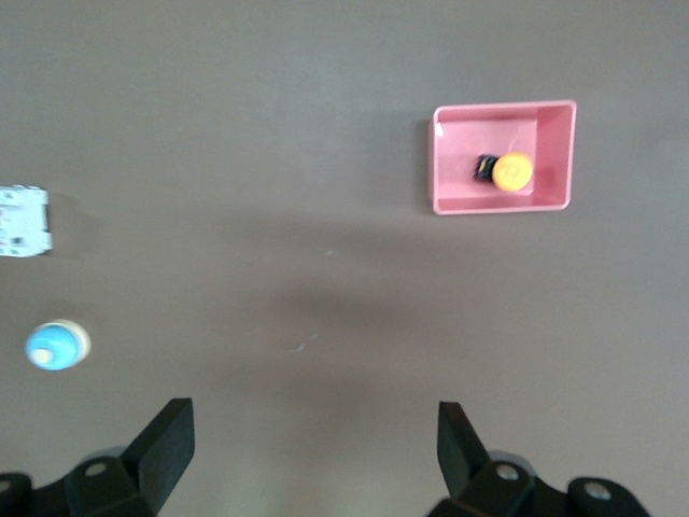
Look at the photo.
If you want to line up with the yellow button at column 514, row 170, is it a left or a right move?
right
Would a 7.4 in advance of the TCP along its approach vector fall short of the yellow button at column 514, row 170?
yes
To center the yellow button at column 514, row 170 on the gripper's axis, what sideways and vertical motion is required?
7.2 in right and 4.7 in up
